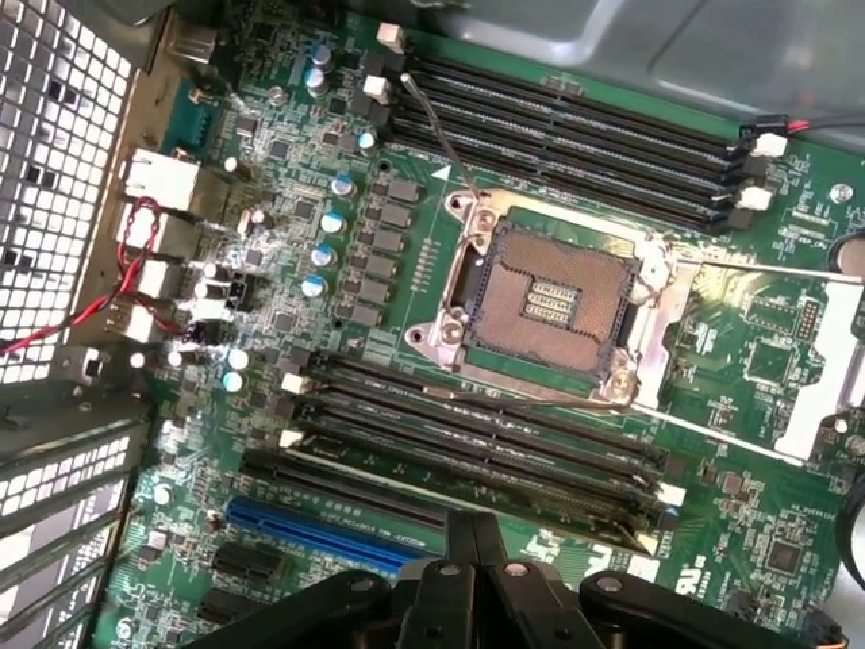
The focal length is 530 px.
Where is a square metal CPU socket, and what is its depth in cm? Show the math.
Location: (550, 303)
Edge pixels: (481, 282), (622, 322)
Apparent size = √((622 - 481)² + (322 - 282)²) = 147 px
Physical size ≈ 5.9 cm
Distance from the camera = focal length · physical size / apparent size = 530 · 5.9 / 147 = 21.3 cm
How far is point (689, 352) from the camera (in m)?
0.214
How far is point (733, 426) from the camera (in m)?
0.214
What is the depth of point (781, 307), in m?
0.212
